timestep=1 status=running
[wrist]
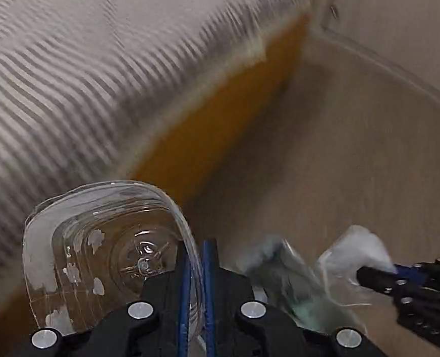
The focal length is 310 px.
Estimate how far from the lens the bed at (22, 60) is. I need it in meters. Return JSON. {"result_m": 0.288}
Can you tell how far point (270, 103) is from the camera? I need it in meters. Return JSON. {"result_m": 0.954}
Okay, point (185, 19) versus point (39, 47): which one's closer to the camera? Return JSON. {"result": "point (39, 47)"}
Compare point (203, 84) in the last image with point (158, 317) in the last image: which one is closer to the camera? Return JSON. {"result": "point (158, 317) in the last image"}
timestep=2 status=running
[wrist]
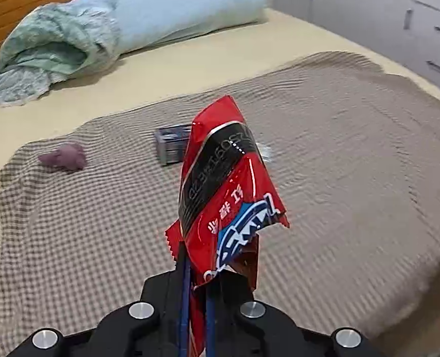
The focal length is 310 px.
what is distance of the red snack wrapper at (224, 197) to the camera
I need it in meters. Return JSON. {"result_m": 0.100}
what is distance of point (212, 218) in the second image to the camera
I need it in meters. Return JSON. {"result_m": 0.101}
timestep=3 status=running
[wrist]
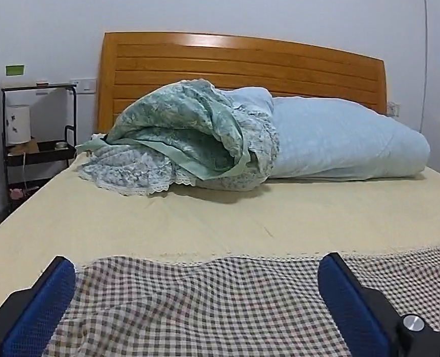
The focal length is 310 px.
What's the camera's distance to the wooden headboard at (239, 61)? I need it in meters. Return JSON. {"result_m": 1.606}
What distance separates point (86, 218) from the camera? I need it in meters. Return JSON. {"result_m": 0.678}
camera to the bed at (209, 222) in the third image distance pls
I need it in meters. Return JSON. {"result_m": 0.729}
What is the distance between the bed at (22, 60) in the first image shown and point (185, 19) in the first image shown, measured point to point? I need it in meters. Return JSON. {"result_m": 0.208}
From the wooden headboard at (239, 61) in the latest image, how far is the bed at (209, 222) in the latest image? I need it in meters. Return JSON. {"result_m": 1.154}
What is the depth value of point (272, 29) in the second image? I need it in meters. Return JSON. {"result_m": 1.422}
